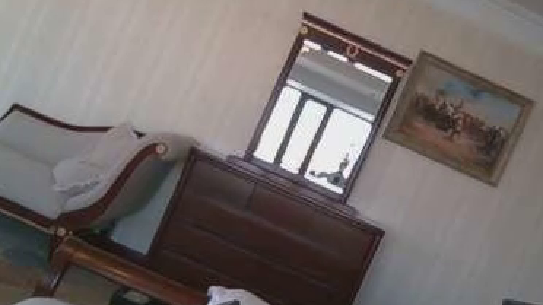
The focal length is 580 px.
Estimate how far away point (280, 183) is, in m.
3.17
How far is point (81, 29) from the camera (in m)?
3.53
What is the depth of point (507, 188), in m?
3.72
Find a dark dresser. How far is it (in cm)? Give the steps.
Position in the image: (237, 229)
Endpoints: (170, 203), (358, 286)
Span in the image = √((358 - 170)² + (286 - 203)²) = 206 px
True span ≈ 113.2 cm
Depth = focal length × true span / span in the image = 580 × 113.2 / 206 = 318.7 cm
